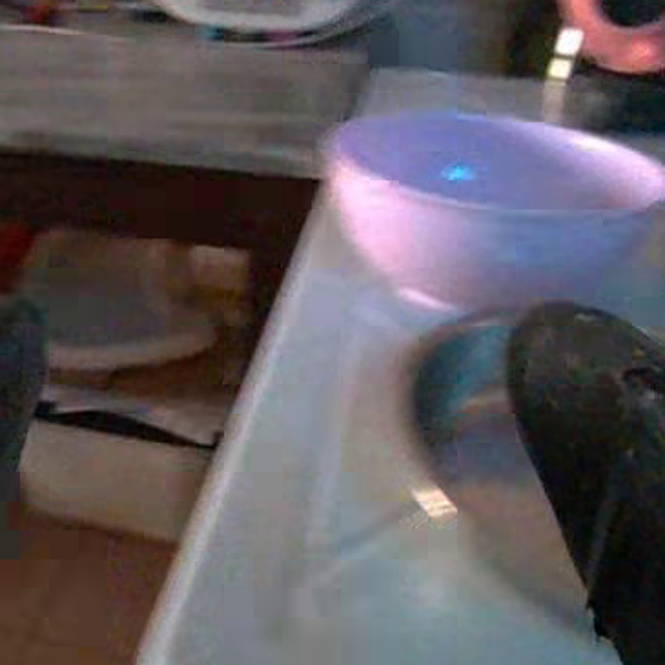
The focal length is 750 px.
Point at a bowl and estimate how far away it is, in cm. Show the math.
Pixel: (469, 210)
Endpoints: (339, 210), (658, 210)
Size in pixels = 658 - 339 = 319 px
True size ≈ 12.1 cm
Distance from the camera = focal length · true size / size in pixels = 750 · 12.1 / 319 = 28.4 cm
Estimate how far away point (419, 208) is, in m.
0.279
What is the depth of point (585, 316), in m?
0.092
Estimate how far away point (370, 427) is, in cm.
25.8
